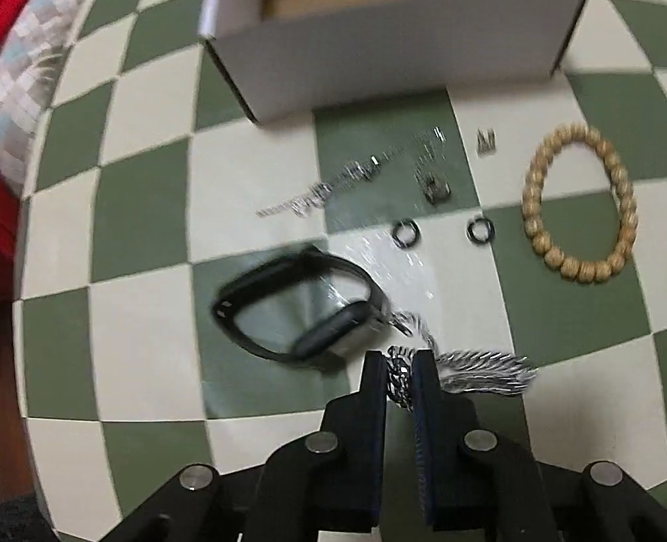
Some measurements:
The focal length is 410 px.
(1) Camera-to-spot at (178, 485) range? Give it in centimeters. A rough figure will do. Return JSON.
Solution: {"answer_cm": 7}
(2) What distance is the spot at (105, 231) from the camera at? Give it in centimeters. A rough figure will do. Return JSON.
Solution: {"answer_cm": 21}
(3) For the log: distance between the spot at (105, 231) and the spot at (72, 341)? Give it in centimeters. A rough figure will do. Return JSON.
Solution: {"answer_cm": 7}
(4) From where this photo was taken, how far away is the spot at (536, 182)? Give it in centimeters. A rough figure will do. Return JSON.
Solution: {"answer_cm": 17}
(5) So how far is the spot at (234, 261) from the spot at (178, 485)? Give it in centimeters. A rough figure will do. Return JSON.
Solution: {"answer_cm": 13}
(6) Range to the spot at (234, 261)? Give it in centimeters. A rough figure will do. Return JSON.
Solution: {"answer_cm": 19}
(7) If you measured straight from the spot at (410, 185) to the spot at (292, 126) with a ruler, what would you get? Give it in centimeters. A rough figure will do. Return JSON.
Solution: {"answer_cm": 7}
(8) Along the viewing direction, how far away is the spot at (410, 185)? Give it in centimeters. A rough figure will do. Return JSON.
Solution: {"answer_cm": 19}
